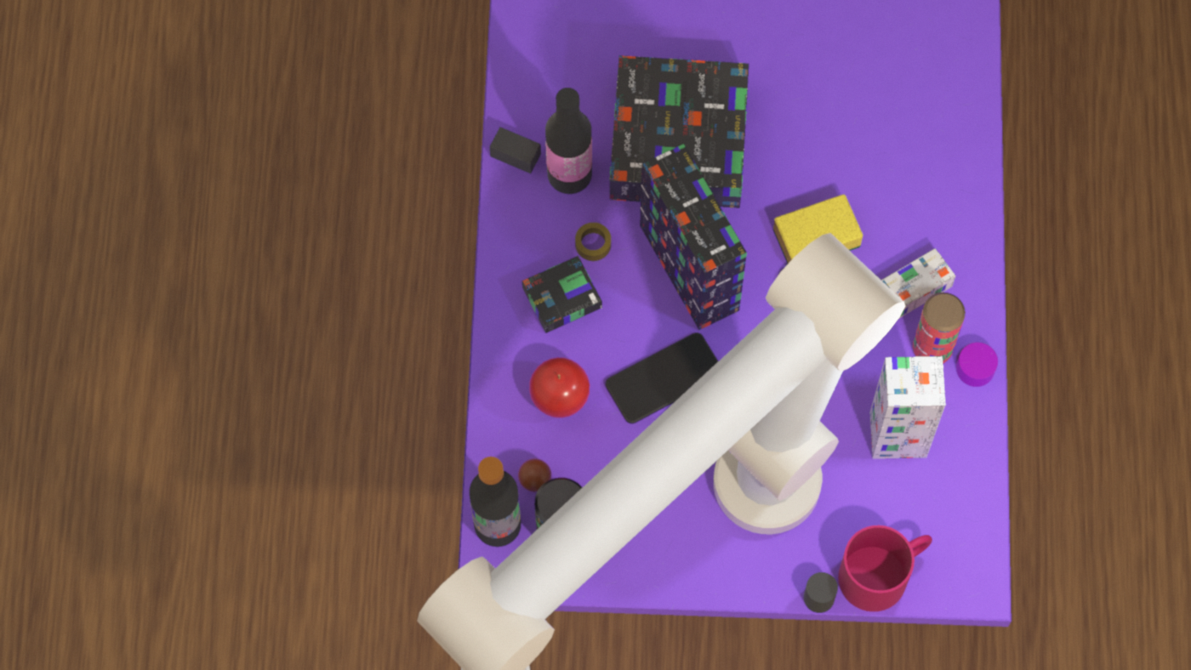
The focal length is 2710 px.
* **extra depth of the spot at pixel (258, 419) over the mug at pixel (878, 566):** 3.4 ft.
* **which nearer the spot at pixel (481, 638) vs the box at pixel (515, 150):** The spot at pixel (481, 638).
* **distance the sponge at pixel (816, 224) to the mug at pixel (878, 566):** 1.5 ft.
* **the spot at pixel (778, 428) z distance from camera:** 10.5 ft.
